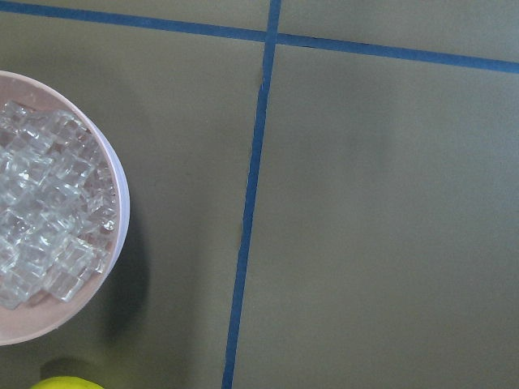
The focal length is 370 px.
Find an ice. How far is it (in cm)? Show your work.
Location: (58, 206)
Endpoints: (58, 110), (58, 298)
Apparent size = 298 − 110 = 188 px
Real size ≈ 15.8 cm
Depth = focal length × real size / apparent size = 370 × 15.8 / 188 = 31.1 cm
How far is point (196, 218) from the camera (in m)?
0.366
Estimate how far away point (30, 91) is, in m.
0.282
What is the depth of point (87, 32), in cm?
35.9
